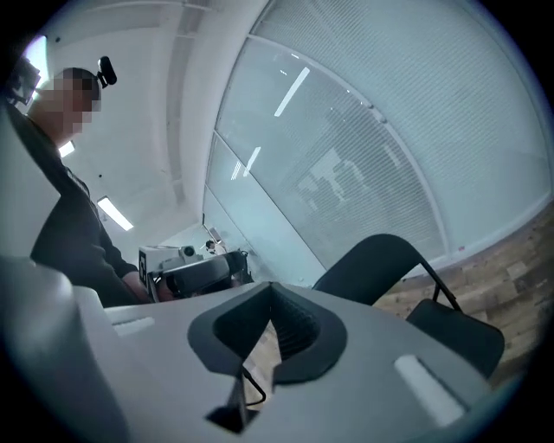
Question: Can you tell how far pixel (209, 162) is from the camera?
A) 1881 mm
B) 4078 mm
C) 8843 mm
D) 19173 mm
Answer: A)

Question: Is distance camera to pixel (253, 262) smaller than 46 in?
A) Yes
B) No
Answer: B)

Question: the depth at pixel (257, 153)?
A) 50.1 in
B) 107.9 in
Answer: A)

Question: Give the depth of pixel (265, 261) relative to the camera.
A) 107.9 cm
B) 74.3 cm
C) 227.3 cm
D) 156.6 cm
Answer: C)

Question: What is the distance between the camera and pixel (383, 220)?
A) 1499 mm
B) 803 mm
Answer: B)

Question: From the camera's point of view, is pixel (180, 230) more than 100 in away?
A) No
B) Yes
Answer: B)

